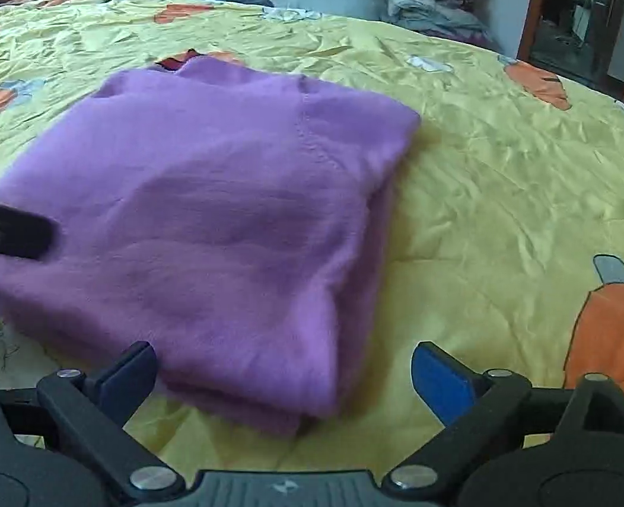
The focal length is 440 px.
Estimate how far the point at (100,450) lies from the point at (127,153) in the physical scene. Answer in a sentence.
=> The 3D distance between the point at (127,153) and the point at (100,450) comes to 8.3 inches.
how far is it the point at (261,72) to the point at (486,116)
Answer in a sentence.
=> The direct distance between the point at (261,72) and the point at (486,116) works out to 8.4 inches.
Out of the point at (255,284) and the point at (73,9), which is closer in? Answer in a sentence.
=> The point at (255,284) and the point at (73,9) differ in depth, and the closer of them is the point at (255,284).
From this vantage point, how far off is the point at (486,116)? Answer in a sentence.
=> The z-distance from the camera to the point at (486,116) is 14.9 inches.
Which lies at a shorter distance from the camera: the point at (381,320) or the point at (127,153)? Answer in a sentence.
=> Between the point at (127,153) and the point at (381,320), the nearer to the camera turns out to be the point at (381,320).
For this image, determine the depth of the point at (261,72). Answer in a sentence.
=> In camera coordinates, the point at (261,72) has a depth of 15.0 inches.
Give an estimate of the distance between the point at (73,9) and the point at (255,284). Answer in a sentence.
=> A straight line from the point at (73,9) to the point at (255,284) would be 33.9 inches long.
